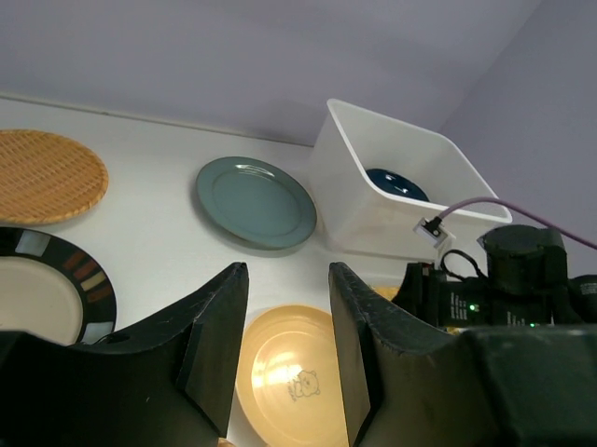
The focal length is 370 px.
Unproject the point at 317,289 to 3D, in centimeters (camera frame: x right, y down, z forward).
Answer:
(2.6, 9.5, 57.5)

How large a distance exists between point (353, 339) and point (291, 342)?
424mm

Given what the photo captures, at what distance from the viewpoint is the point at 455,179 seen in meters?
0.786

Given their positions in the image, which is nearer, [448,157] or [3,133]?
[3,133]

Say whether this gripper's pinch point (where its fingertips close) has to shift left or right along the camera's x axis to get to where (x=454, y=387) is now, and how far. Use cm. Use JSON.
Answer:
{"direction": "right", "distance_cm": 2.1}

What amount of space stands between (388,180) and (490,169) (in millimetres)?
303

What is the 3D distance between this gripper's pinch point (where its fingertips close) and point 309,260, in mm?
463

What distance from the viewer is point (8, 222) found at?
0.418 m

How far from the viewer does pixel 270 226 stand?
61.4 cm

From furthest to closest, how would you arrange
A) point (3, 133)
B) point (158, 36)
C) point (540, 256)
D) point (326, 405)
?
point (158, 36) → point (3, 133) → point (326, 405) → point (540, 256)

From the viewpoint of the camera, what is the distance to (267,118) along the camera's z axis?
0.803 m

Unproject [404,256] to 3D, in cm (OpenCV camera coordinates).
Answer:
(19.4, 5.2, 68.6)

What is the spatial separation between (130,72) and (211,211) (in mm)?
300

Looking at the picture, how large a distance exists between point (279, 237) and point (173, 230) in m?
0.166

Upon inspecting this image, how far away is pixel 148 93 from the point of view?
670 millimetres

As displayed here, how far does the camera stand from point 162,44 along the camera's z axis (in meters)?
0.615

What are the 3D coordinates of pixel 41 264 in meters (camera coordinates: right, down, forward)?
(-0.291, 0.041, 0.404)

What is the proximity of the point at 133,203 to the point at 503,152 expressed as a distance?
2.709 feet

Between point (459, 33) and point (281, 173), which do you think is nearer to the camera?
point (281, 173)

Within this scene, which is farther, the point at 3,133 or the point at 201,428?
the point at 3,133

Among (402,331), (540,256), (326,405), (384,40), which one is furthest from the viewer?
(384,40)

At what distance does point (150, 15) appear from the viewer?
1.886 ft

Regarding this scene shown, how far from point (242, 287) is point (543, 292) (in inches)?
13.45

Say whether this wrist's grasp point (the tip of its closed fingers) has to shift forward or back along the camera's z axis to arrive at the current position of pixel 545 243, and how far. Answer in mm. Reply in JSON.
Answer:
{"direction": "forward", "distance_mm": 193}

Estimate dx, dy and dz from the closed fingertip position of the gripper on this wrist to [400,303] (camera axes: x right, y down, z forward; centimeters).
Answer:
(12.6, 7.4, 29.2)

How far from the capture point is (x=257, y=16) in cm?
63.3

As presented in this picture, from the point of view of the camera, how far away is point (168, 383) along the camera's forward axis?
6.2 cm
